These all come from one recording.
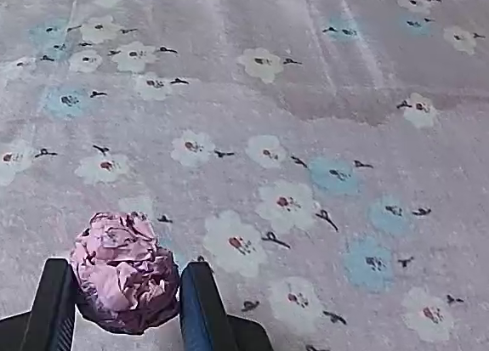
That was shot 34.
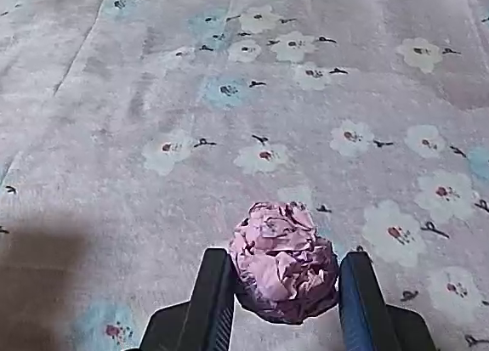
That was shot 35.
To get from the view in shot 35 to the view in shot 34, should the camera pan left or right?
Right

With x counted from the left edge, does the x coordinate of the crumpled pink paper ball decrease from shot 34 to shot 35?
No

